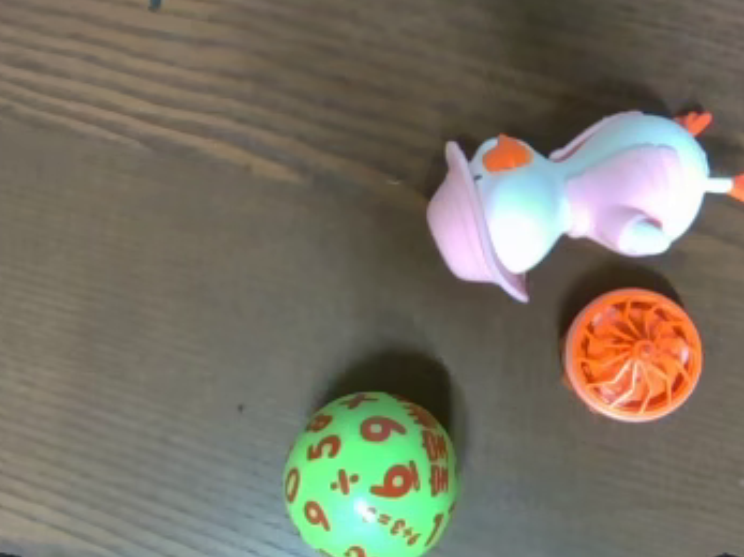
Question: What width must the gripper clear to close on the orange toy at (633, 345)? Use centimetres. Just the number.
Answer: 5

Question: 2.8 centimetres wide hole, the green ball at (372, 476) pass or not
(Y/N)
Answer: N.

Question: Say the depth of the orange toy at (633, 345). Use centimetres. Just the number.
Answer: 27

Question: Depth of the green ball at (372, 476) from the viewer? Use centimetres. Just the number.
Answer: 24

